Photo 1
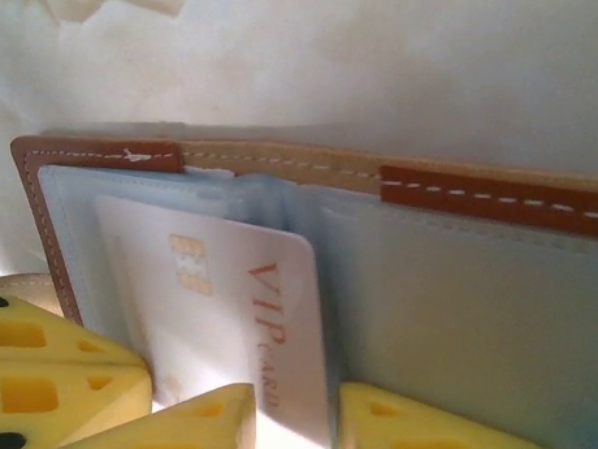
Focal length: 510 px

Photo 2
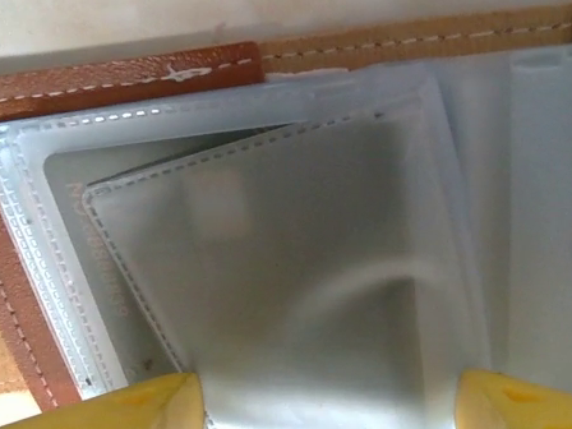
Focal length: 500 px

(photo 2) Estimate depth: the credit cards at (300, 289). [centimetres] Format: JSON {"answer_cm": 8.7}
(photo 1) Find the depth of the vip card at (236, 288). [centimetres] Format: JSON {"answer_cm": 9.1}
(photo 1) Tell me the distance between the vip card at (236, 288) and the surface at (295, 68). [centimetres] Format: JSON {"answer_cm": 3.9}
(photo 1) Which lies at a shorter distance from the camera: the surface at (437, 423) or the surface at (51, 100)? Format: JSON {"answer": "surface at (437, 423)"}
